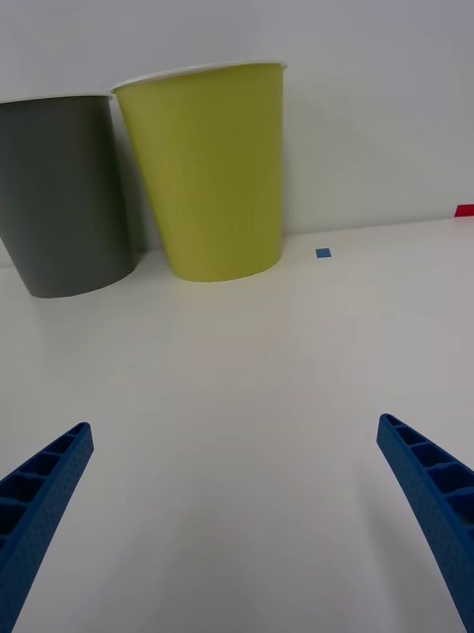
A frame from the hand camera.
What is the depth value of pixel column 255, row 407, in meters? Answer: Relative to the camera, pixel column 255, row 407 sits at a depth of 0.270 meters.
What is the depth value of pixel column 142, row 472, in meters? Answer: Relative to the camera, pixel column 142, row 472 sits at a depth of 0.232 meters.
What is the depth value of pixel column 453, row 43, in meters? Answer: Relative to the camera, pixel column 453, row 43 sits at a depth of 0.505 meters.
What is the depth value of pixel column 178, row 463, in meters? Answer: Relative to the camera, pixel column 178, row 463 sits at a depth of 0.235 meters.
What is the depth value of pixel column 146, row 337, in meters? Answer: Relative to the camera, pixel column 146, row 337 sits at a depth of 0.383 meters.
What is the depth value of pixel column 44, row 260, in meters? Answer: Relative to the camera, pixel column 44, row 260 sits at a depth of 0.489 meters.
